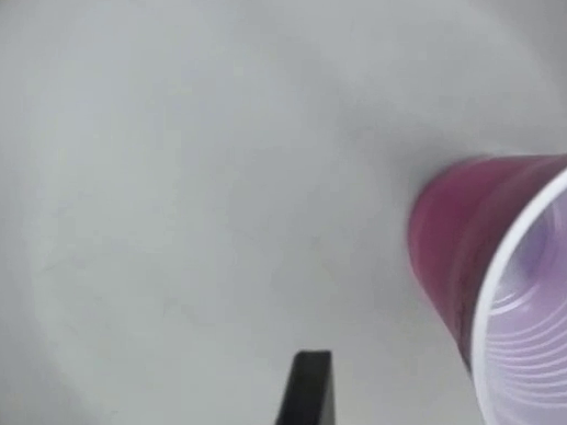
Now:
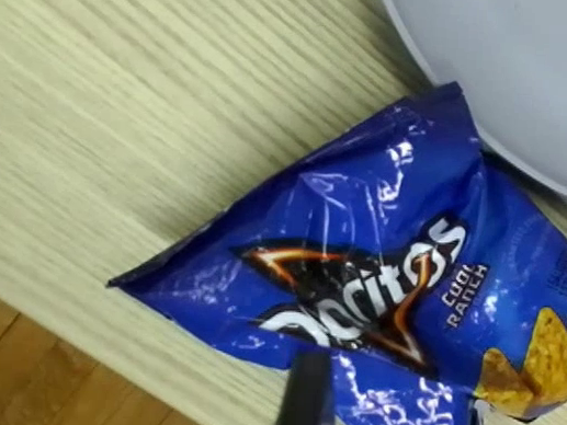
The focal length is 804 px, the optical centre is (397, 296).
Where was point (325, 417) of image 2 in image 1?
on the gripper
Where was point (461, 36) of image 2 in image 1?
[22, 416]
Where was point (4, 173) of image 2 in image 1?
out of view
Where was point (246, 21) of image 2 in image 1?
out of view
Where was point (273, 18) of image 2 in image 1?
out of view
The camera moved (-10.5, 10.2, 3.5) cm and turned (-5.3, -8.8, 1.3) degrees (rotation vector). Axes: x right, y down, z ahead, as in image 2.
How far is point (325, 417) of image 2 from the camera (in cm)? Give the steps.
In image 1: it moves with the camera, so can't triangulate
Estimated depth ≈ 13.7 cm
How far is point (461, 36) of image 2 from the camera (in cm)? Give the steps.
In image 1: (22, 416)
Lens distortion: small
Without the rotation = (22, 416) rotated by (5.3, 8.8, -1.3) degrees = (168, 343)
Shift in y = 343 - 36 = 307 px
Pixels from centre = 343 - 296 = 47 px
Depth = (focal length * move down - pixels from centre * move ahead) / shift = (804 * 10.2 - 47 * 3.5) / 307 = (8200.8 - 164.5) / 307 = 8036.3 / 307 = 26.2 cm
